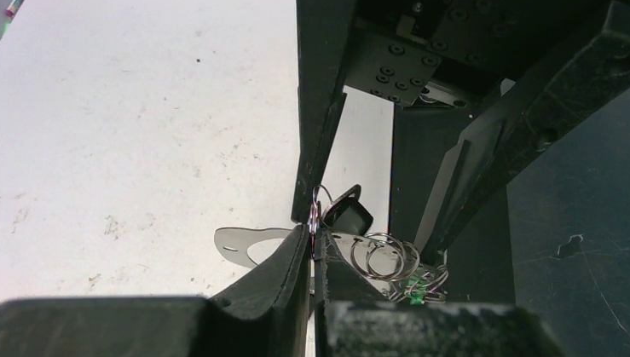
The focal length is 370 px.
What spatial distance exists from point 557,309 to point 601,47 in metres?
0.349

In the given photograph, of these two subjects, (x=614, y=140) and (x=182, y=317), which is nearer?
(x=182, y=317)

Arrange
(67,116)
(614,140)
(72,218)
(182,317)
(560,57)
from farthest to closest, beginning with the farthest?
(67,116)
(72,218)
(614,140)
(560,57)
(182,317)

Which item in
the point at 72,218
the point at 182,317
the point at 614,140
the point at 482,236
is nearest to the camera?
the point at 182,317

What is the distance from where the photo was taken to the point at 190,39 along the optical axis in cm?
61.1

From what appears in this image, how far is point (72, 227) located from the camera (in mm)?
490

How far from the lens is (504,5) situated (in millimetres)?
116

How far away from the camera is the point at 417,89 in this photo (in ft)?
0.566

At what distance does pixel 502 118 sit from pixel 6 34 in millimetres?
876

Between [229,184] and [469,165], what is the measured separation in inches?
14.62

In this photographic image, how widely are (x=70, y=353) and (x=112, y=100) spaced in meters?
0.635

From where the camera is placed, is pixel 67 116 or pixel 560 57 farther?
pixel 67 116

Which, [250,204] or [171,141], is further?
[171,141]

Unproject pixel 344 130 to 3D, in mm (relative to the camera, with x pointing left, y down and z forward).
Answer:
(-39, -62, 488)

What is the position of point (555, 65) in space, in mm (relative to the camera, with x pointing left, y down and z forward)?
(-76, -36, 115)

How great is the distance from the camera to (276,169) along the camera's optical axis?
0.479m

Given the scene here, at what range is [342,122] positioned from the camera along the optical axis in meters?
0.495

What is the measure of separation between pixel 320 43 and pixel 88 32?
0.694 m

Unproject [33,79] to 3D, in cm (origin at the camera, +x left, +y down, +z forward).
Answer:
(46.8, -16.4, 62.8)

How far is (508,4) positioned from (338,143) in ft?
1.205

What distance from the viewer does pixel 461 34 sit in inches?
5.17

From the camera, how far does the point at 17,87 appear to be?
0.626 metres

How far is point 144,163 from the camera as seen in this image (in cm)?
51.7
